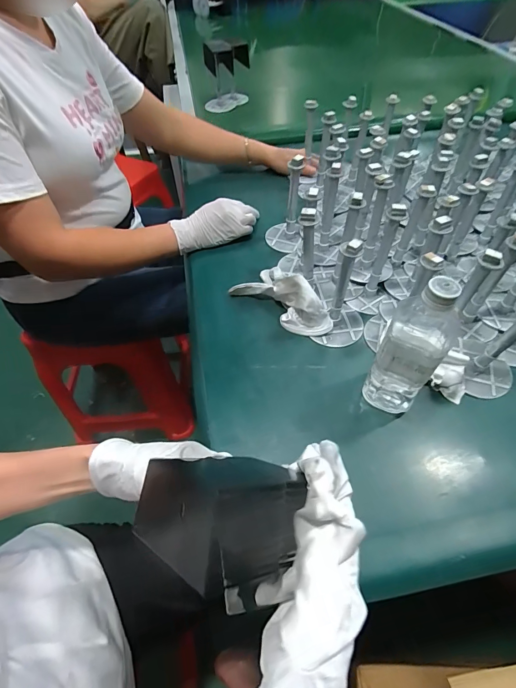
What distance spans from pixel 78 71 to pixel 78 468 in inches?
24.69

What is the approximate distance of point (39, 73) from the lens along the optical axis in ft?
1.649

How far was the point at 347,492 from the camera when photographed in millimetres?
250

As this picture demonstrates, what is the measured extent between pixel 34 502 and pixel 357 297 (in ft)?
1.691

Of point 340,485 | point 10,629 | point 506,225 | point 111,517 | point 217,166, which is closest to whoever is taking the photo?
point 340,485

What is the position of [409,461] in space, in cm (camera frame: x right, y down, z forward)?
(18.4, 14.3, 42.8)

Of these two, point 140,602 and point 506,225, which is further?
point 506,225

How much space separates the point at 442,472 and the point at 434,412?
0.255ft

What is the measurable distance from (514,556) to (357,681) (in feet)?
1.379

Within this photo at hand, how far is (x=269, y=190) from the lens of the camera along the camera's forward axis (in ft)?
2.784

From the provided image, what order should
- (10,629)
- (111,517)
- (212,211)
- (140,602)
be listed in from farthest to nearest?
1. (212,211)
2. (111,517)
3. (140,602)
4. (10,629)

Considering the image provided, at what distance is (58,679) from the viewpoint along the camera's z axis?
316 millimetres

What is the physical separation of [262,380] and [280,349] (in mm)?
63

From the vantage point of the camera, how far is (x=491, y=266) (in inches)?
16.78

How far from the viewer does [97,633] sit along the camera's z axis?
35.9 cm

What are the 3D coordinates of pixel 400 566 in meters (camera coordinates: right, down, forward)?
(0.148, 0.232, 0.366)

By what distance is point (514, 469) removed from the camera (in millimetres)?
421

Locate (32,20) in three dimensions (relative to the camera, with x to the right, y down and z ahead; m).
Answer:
(-0.319, -0.459, 0.499)

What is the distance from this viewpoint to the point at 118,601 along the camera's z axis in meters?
0.439

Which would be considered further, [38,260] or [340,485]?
[38,260]

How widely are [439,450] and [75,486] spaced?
1.354 ft

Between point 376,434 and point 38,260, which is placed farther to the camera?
point 38,260

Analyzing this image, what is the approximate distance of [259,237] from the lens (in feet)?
2.339
